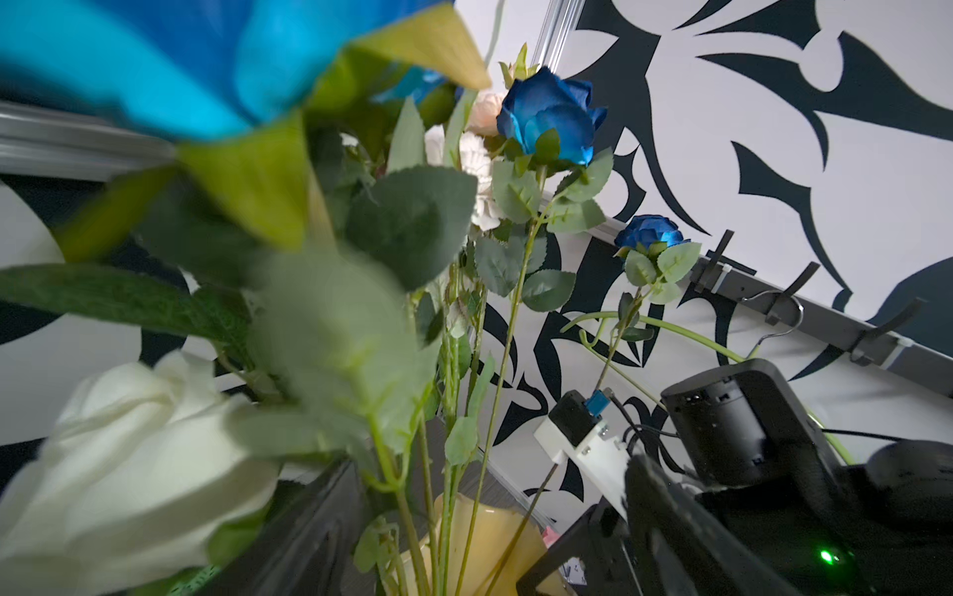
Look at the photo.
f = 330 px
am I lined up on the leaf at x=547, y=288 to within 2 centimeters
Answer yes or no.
no
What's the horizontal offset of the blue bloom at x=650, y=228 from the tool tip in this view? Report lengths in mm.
177 millimeters right.
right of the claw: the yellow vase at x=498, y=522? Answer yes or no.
yes
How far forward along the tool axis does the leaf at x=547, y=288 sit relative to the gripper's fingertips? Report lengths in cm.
Close to 15.3 centimeters.
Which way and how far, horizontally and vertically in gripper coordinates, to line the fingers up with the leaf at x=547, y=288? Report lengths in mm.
It's 45 millimeters right and 22 millimeters down.
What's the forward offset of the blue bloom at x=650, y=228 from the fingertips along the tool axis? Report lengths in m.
0.283 meters or so.
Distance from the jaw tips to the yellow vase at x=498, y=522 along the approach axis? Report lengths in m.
Still 0.103 meters.
